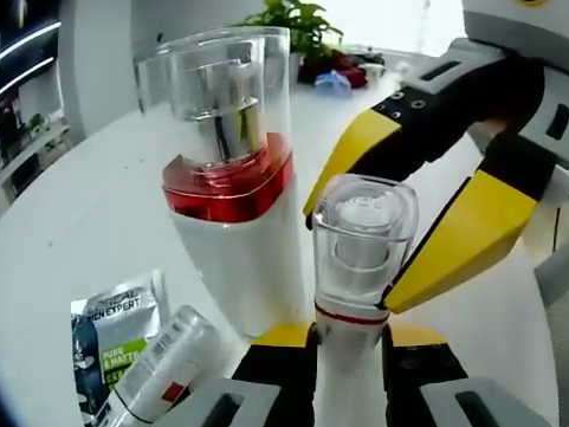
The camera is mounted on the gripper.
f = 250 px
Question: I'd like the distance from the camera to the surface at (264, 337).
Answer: 9.5 cm

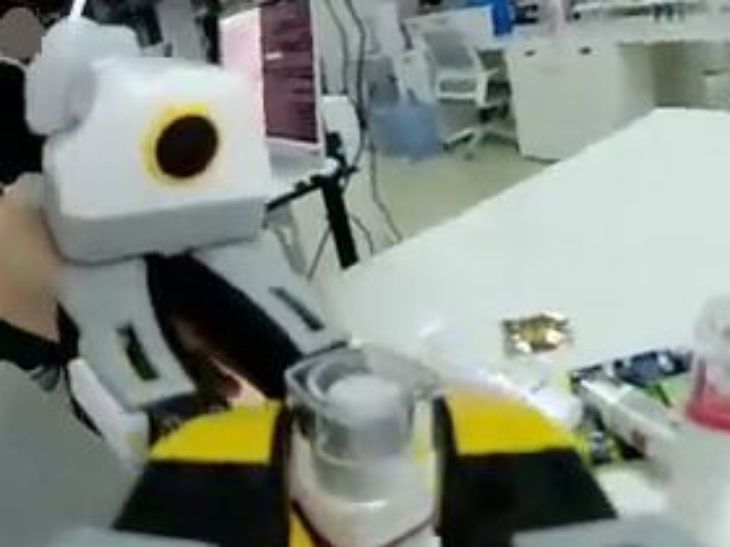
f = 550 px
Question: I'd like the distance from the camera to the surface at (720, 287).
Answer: 46.8 cm

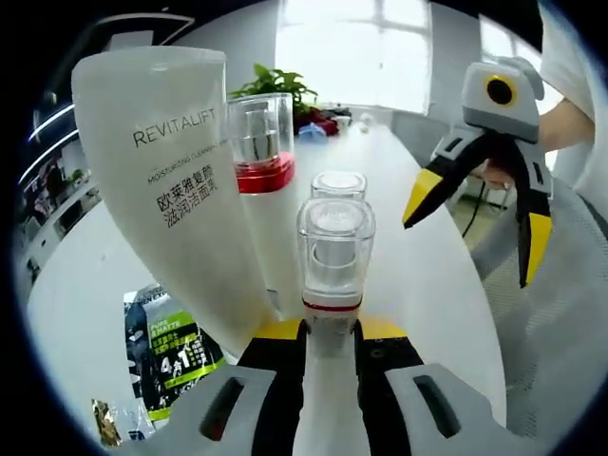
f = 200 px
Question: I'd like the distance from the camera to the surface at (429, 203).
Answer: 11.0 cm

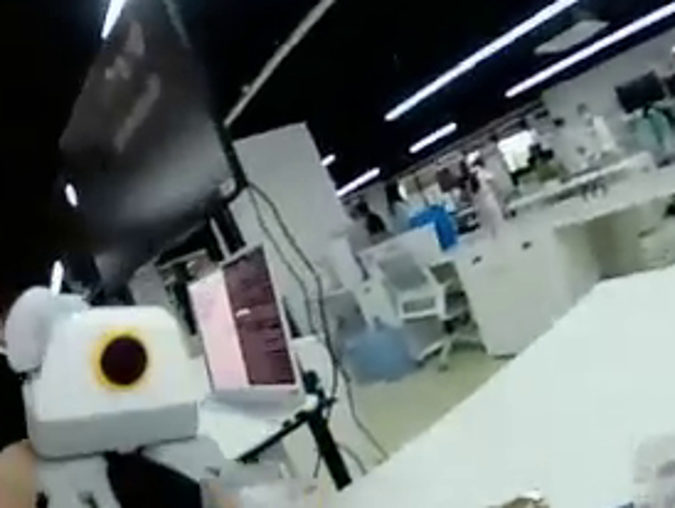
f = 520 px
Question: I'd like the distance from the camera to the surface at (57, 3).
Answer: 198.0 cm

